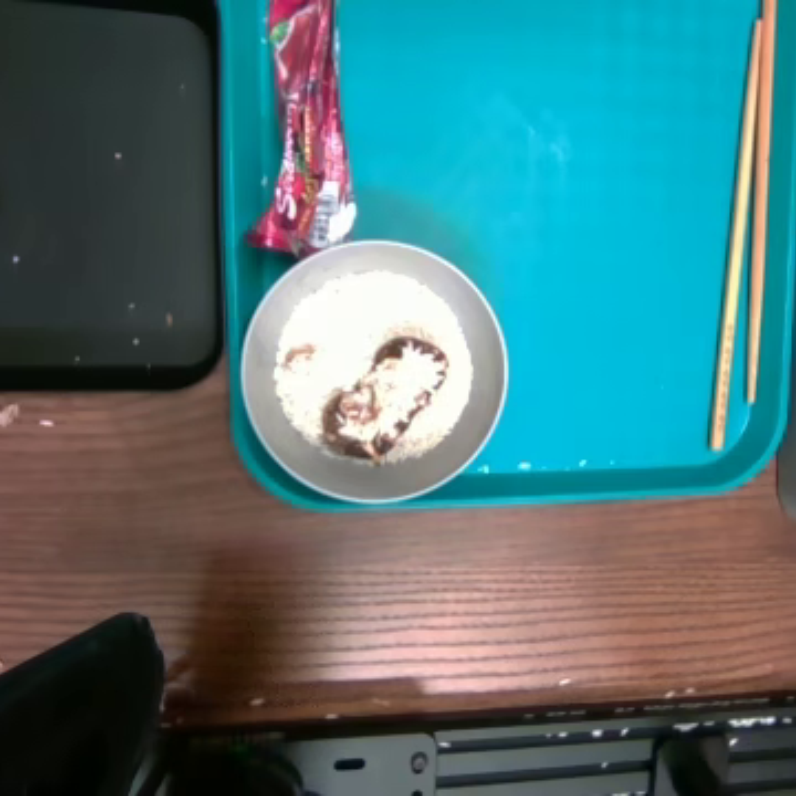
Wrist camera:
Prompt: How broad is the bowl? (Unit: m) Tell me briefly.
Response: Probably around 0.124 meters.

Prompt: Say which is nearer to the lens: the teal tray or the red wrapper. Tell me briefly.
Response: It looks like the red wrapper is nearer.

